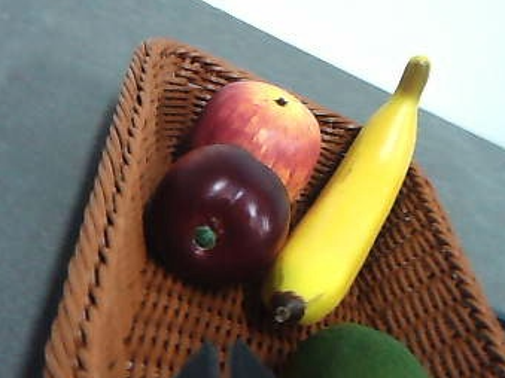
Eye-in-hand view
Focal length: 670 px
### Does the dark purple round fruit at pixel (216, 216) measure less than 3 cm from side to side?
no

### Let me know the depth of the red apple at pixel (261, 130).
34.3 cm

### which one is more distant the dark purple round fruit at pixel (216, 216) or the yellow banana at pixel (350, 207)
the yellow banana

